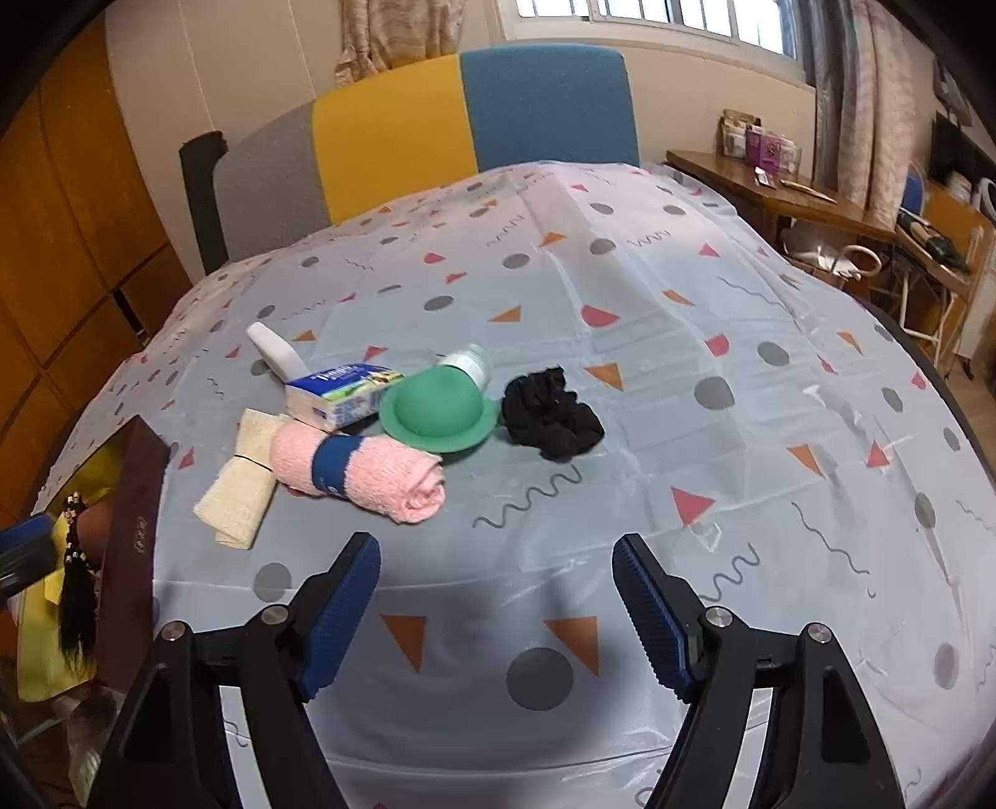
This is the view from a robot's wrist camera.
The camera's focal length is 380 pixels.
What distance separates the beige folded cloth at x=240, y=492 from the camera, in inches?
8.7 inches.

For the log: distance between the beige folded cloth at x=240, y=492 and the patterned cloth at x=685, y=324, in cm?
35.9 centimetres.

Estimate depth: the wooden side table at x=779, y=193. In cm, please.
52.7 centimetres.

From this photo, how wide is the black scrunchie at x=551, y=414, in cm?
5.0 centimetres.

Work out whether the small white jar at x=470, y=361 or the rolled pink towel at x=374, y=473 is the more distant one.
The small white jar.

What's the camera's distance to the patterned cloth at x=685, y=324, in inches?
10.8 inches.

